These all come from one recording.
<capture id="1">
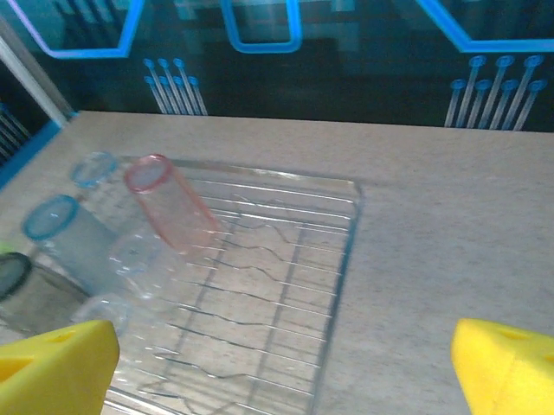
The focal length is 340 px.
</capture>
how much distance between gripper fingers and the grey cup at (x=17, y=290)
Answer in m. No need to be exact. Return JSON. {"estimate_m": 0.37}
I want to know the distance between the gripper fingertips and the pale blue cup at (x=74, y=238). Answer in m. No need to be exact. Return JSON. {"estimate_m": 0.39}
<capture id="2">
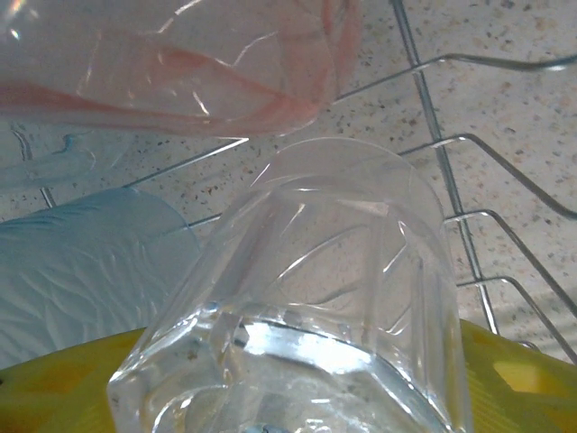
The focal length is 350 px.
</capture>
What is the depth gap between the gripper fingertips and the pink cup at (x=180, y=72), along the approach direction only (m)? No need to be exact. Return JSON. {"estimate_m": 0.09}
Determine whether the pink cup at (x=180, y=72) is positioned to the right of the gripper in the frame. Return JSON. {"estimate": false}
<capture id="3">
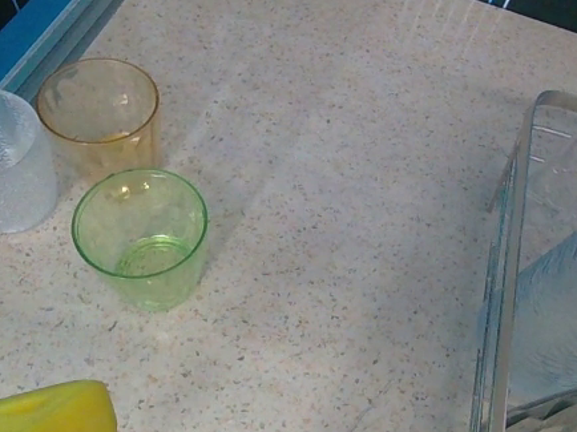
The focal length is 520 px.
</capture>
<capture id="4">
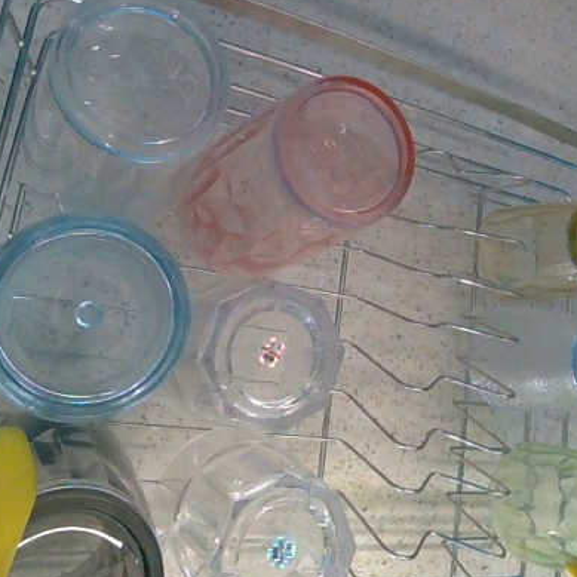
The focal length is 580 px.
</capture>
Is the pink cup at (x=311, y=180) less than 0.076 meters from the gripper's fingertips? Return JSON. {"estimate": false}
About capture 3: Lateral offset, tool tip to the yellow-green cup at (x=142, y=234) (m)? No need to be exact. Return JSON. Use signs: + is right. {"right_m": -0.16}
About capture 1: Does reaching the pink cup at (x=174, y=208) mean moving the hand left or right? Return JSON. {"estimate": "left"}
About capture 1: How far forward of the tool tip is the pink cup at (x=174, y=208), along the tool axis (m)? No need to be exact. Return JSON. {"estimate_m": 0.32}
